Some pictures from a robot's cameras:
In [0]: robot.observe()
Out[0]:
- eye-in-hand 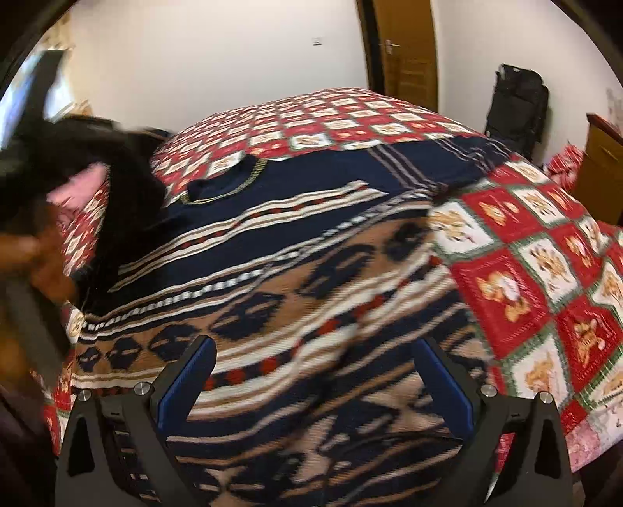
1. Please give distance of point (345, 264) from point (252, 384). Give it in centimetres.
11 cm
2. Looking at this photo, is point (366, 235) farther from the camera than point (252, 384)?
yes
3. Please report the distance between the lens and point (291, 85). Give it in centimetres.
169 cm
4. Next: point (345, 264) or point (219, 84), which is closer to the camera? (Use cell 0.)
point (345, 264)
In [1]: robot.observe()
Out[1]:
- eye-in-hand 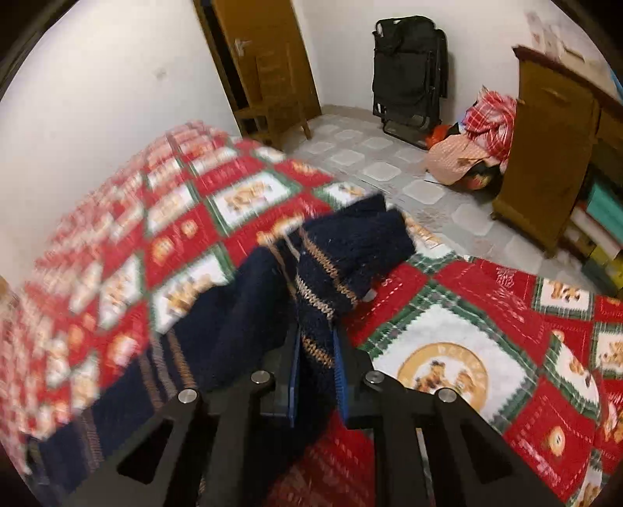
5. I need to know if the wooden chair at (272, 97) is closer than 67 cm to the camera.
no
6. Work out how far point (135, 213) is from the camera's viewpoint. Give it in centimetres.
33 cm
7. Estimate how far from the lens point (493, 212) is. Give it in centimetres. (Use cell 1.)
88 cm
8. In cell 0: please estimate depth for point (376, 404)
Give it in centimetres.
13 cm
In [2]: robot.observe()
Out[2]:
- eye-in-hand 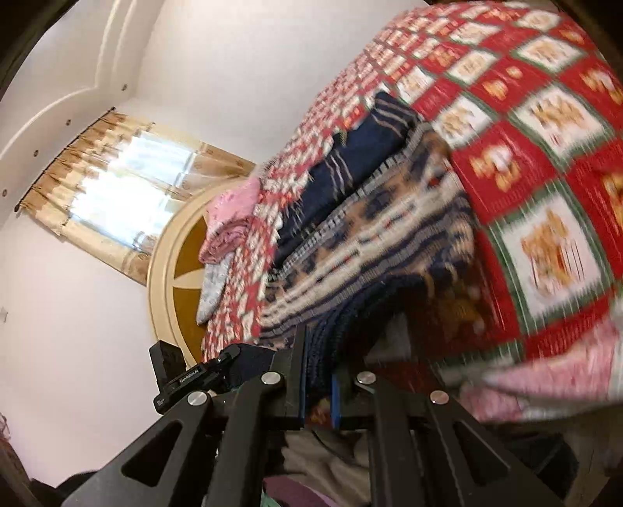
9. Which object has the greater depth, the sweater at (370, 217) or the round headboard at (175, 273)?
the round headboard
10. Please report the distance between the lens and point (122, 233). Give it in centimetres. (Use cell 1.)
30 cm
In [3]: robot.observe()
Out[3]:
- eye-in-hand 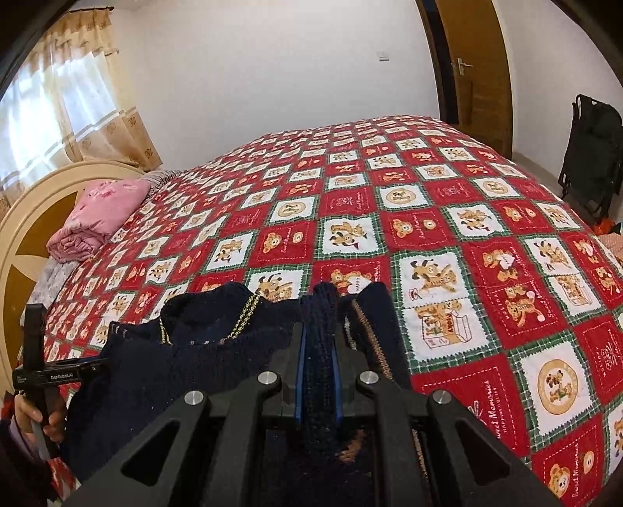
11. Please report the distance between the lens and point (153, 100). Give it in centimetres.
131 cm
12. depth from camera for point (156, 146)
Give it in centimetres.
157 cm
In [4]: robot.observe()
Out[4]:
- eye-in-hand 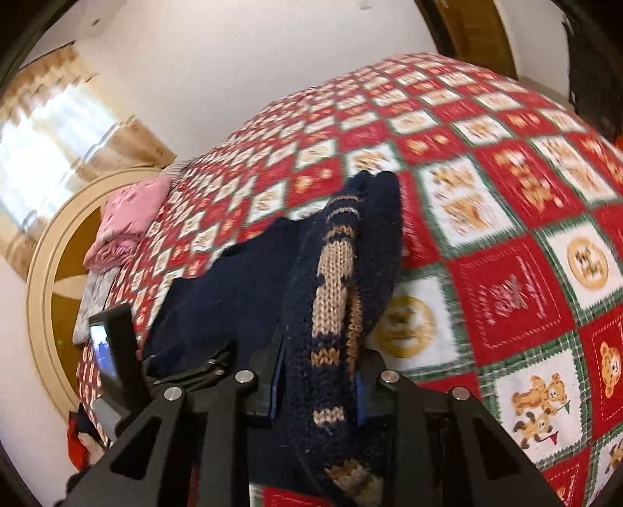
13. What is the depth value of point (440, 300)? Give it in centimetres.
18 cm
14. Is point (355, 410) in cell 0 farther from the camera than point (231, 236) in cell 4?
no
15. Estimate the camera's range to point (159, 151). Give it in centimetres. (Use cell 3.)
161 cm
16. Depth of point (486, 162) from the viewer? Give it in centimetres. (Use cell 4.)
22 cm
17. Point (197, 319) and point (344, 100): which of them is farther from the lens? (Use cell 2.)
point (197, 319)
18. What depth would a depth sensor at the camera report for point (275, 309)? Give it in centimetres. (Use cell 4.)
23 cm
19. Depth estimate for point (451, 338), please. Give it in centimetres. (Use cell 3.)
18 cm
